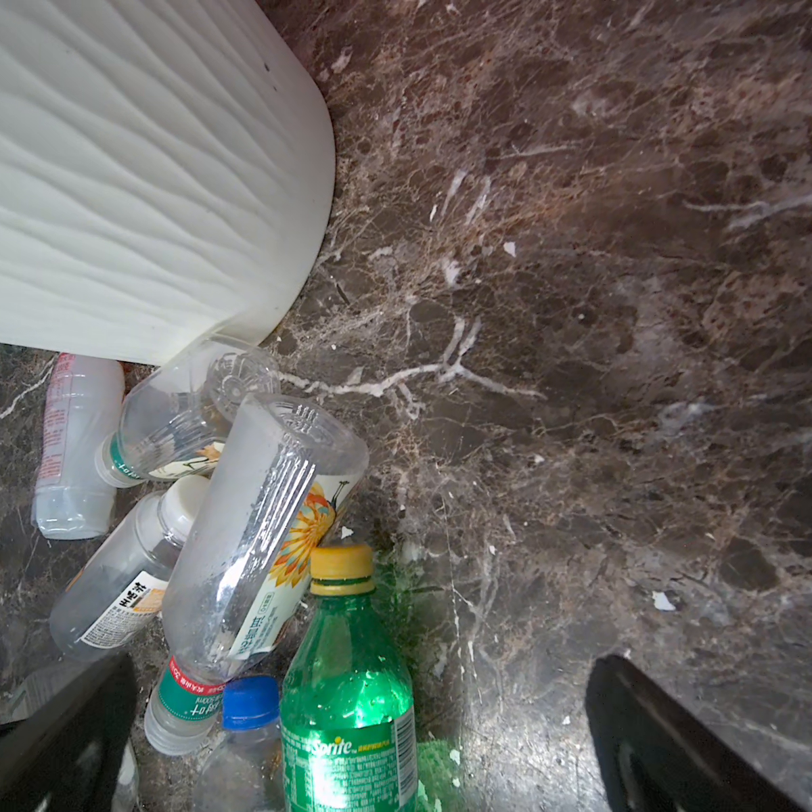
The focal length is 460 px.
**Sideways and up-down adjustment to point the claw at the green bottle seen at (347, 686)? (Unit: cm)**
Left 0.5 cm / down 9.4 cm.

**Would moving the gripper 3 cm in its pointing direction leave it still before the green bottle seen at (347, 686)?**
Yes.

